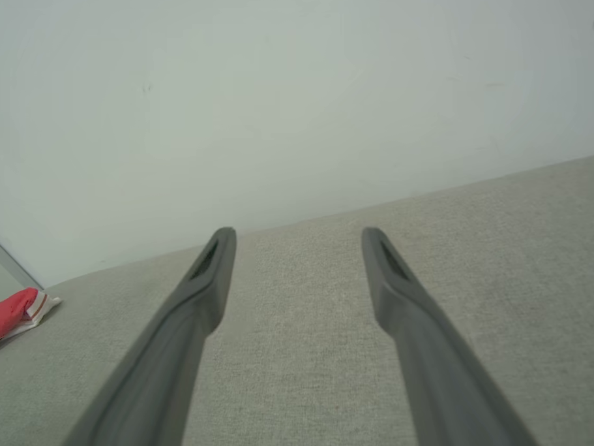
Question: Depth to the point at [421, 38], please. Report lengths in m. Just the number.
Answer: 0.473

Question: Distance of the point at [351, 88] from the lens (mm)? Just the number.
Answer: 521

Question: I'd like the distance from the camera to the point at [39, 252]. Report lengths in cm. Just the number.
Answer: 82.9

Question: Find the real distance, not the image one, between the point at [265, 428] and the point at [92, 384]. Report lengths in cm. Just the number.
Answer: 20.9

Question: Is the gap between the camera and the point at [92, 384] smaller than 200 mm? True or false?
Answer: False

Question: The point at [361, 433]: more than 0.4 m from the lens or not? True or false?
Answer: False

